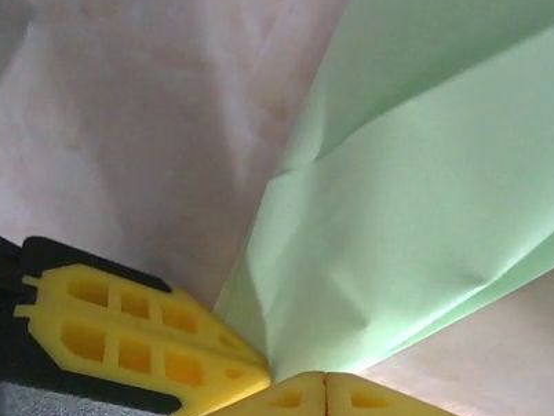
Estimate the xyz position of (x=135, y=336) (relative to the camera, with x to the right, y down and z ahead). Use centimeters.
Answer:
(-3.2, 3.0, 12.8)

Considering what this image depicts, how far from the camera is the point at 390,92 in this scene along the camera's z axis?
0.375 ft

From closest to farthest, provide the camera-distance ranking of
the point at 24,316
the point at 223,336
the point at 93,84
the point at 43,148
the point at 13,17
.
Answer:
the point at 13,17 → the point at 24,316 → the point at 223,336 → the point at 93,84 → the point at 43,148

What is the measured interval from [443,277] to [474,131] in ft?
0.102

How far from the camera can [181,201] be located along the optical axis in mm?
161

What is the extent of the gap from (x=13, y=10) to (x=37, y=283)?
0.061 meters

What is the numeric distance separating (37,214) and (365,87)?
14.6cm

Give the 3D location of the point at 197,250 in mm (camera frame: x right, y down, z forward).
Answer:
(-23, 12, 160)

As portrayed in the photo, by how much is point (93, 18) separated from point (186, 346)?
105 mm

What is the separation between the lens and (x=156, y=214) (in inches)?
6.62

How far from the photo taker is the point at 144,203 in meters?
0.171

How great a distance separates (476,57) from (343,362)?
0.077 m

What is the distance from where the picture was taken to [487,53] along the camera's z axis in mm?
100

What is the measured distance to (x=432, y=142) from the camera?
0.362 ft

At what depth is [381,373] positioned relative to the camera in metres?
0.128

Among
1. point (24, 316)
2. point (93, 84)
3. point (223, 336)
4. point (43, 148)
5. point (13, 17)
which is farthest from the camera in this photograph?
point (43, 148)

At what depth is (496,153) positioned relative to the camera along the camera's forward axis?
0.337ft

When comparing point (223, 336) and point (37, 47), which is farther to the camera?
point (37, 47)

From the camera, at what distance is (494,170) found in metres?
0.103

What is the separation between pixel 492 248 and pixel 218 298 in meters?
0.081

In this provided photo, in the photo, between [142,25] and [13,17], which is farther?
[142,25]

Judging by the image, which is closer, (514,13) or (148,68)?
(514,13)

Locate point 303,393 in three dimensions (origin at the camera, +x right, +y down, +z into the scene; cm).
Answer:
(0.4, 2.8, 8.2)
